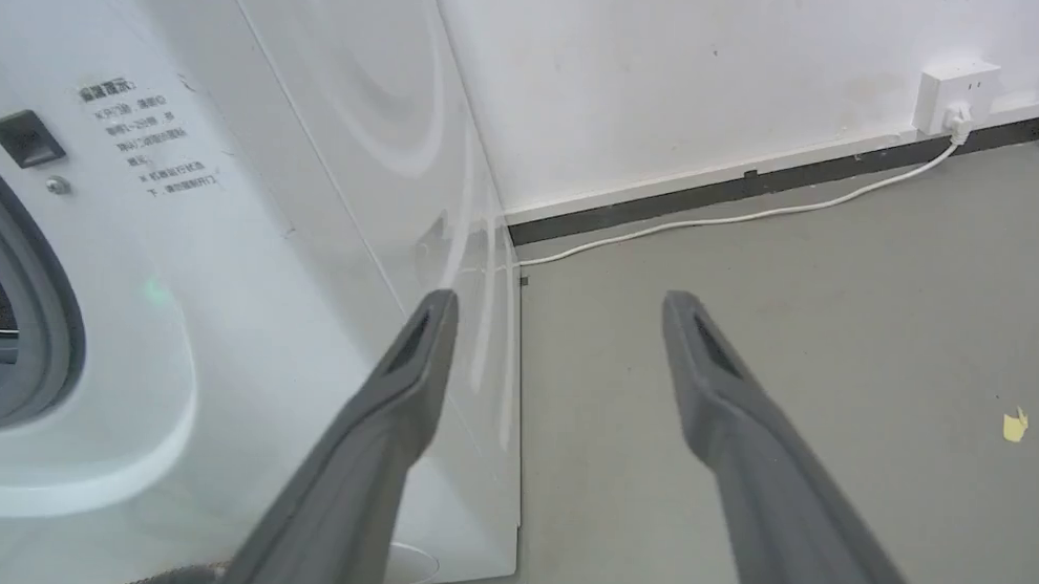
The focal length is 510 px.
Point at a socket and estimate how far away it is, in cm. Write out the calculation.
Location: (954, 92)
Endpoints: (917, 97), (995, 97)
Size in the image = 995 - 917 = 78 px
Actual size ≈ 10.9 cm
Distance = focal length · actual size / size in the image = 510 · 10.9 / 78 = 71.3 cm
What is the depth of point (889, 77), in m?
0.72
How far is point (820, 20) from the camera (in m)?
0.67
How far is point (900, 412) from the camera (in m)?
0.53
